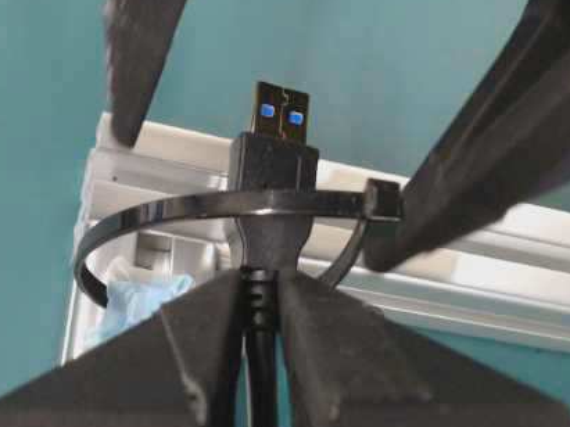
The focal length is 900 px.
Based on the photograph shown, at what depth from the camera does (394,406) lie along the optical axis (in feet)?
0.26

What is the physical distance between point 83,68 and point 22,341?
0.08 meters

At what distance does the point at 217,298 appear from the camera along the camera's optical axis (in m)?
0.13

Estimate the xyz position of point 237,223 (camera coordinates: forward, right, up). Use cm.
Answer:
(16.4, -0.9, -0.2)

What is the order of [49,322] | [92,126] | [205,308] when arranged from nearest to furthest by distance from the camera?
1. [205,308]
2. [49,322]
3. [92,126]

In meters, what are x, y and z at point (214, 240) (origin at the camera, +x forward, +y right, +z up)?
(0.201, -0.016, -0.006)

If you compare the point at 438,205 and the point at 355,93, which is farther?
the point at 355,93

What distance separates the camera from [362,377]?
90mm

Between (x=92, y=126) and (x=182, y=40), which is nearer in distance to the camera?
(x=92, y=126)

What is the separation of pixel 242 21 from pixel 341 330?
176 mm

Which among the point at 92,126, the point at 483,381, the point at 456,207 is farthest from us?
the point at 92,126

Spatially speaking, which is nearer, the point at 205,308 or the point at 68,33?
the point at 205,308

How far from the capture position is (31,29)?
24.2cm

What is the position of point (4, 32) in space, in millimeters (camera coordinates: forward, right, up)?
(239, -74, 48)

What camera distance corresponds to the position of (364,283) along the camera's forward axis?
0.22 meters

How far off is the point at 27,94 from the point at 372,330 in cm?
15.5

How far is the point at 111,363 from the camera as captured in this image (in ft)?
0.30

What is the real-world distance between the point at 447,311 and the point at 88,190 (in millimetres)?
95

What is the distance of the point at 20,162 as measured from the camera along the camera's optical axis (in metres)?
0.22

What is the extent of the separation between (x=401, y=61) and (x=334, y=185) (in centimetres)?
7.9

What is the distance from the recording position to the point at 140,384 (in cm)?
8.6

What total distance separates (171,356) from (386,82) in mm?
192

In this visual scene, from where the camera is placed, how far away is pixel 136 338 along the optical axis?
103 mm
